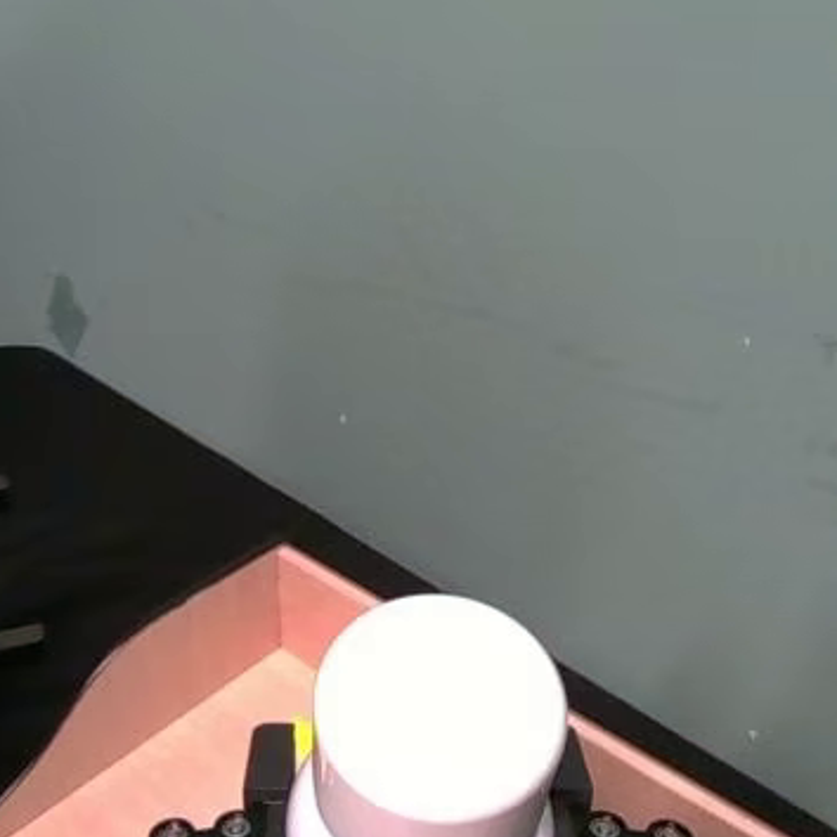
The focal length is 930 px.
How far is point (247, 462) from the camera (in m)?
0.690
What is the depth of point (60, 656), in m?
0.518
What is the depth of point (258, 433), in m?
0.666
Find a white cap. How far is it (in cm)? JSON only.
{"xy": [436, 696], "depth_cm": 12.5}
